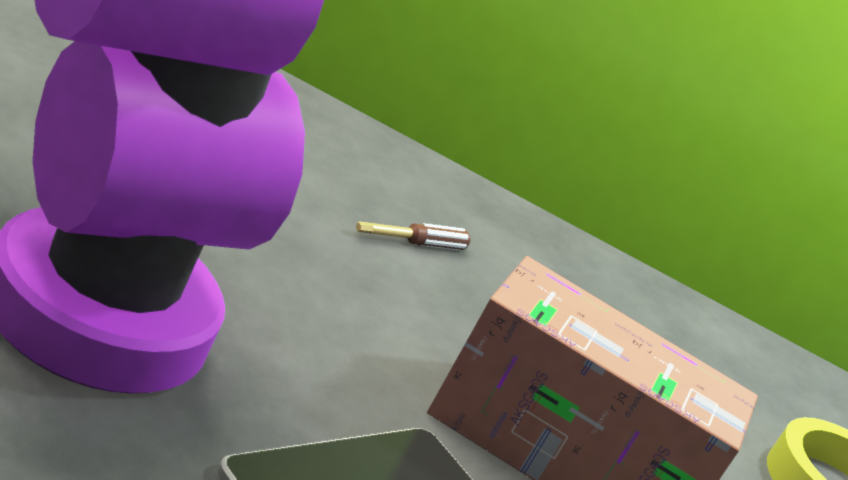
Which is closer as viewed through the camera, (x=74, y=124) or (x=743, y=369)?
(x=74, y=124)

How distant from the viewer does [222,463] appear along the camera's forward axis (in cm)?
76.2

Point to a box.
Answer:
(587, 390)

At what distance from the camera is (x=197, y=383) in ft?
2.69

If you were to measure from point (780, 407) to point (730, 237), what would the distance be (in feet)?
1.11

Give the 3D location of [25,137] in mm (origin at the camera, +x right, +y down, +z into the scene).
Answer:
(-245, -63, 954)

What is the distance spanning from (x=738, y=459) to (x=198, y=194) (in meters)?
0.44

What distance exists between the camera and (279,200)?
770mm

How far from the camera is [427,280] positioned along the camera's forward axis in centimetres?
102.7

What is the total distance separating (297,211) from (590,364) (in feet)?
0.87

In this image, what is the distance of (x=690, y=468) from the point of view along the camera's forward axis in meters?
0.85

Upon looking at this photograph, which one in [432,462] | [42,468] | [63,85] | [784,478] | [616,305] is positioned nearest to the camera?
[42,468]

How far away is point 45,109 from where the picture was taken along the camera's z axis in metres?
0.78

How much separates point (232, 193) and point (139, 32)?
11.2 centimetres

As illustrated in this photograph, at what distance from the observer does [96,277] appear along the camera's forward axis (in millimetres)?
774

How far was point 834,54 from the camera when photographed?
1329mm

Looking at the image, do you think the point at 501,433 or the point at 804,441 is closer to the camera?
the point at 501,433

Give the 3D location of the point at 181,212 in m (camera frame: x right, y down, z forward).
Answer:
(-0.117, -0.013, 0.747)
